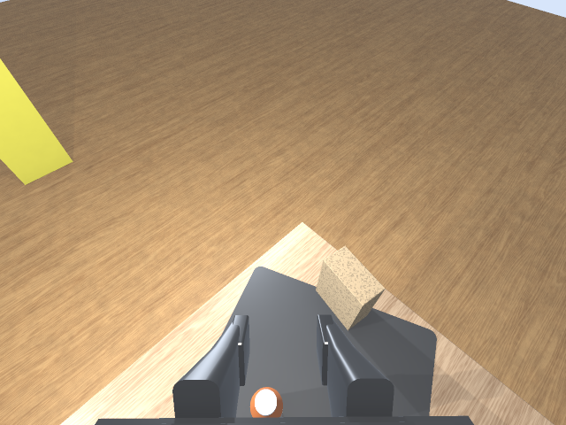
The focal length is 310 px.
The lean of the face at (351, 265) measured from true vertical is 90 deg.
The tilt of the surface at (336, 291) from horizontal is 90 deg.
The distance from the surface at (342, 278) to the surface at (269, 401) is 22 cm.
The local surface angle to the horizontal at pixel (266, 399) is 0 deg.
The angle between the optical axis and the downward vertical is 37 deg.
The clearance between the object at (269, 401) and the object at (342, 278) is 18 cm.
